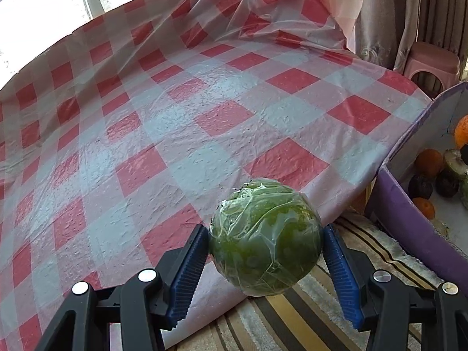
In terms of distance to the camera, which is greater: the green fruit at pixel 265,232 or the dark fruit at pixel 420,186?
The dark fruit.
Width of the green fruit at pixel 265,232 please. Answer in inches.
2.0 in.
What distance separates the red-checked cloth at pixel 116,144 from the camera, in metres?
0.277 m.
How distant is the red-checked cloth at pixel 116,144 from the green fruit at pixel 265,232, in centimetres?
27.7 cm.
